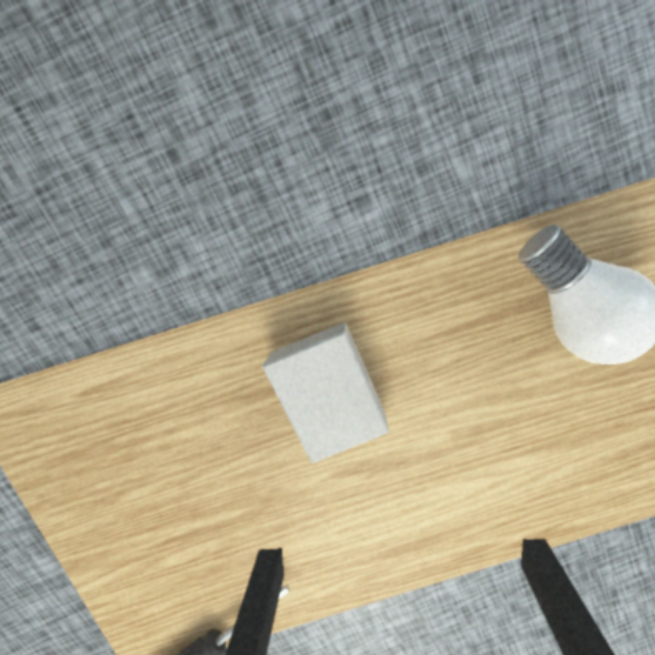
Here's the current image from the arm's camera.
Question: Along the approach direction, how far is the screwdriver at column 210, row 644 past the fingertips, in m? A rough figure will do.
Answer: 0.12 m

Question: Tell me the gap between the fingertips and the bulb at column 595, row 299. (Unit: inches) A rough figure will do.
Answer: 6 in

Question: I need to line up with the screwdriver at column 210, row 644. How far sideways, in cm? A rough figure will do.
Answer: 11 cm to the left

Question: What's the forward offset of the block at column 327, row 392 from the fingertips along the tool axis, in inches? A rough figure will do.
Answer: 5 in

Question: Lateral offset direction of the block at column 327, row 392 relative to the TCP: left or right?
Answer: Left

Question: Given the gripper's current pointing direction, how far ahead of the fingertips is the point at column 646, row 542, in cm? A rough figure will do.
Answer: 15 cm

